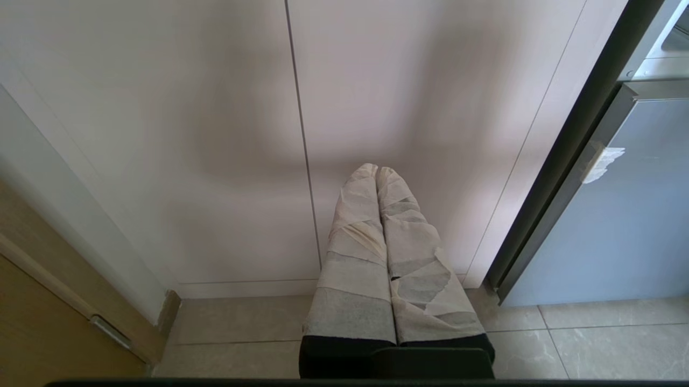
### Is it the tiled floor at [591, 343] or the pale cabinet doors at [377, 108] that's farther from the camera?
the tiled floor

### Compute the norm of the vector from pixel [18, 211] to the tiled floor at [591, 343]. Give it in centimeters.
146.4 cm

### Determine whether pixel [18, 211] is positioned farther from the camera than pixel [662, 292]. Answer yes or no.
no

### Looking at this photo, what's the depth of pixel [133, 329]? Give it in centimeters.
93.3 cm

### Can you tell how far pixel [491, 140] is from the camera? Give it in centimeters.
73.1 cm

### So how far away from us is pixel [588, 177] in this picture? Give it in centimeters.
70.1 cm

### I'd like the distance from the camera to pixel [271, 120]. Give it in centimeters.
67.2 cm

